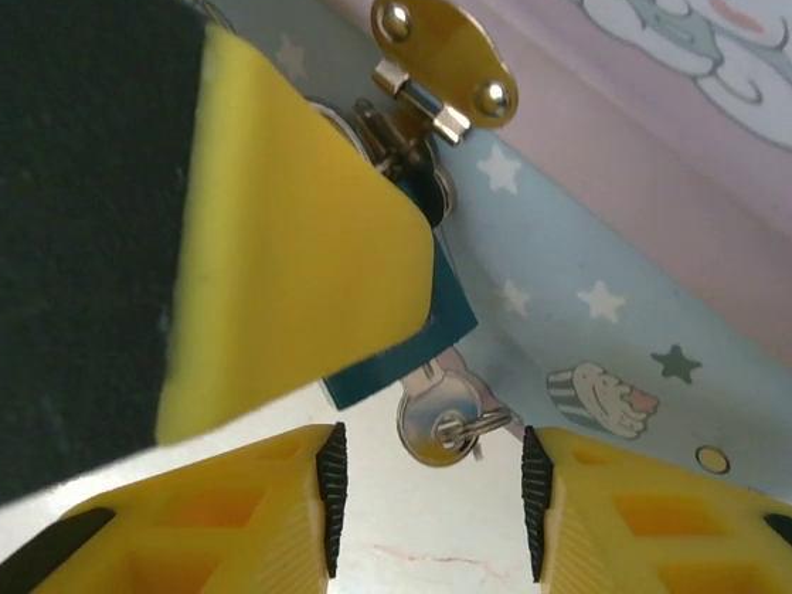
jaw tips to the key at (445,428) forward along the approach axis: 1.2 cm
